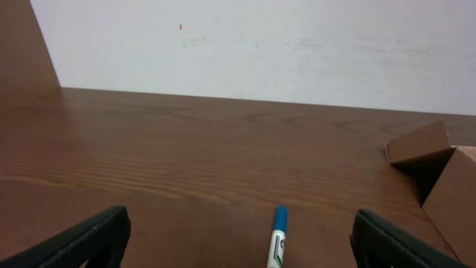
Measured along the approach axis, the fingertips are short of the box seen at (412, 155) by 22.7 centimetres.
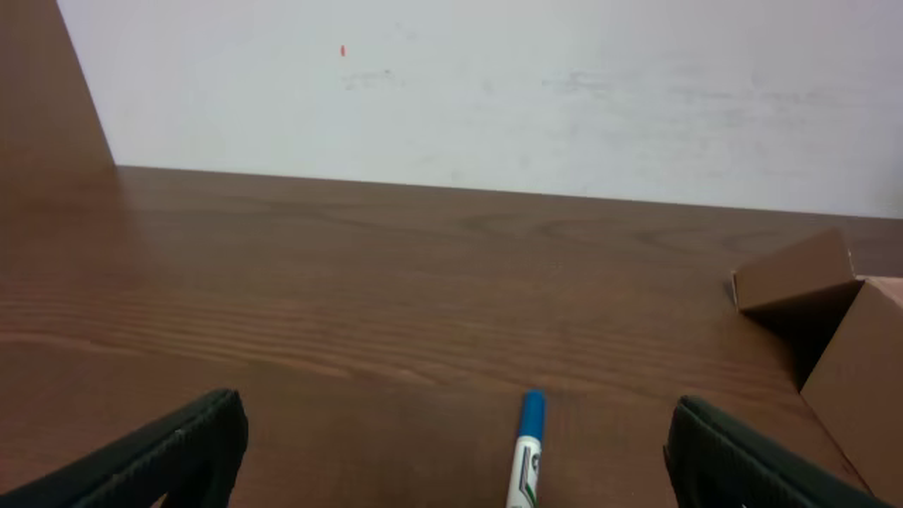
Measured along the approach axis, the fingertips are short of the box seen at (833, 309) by 20.7 centimetres.
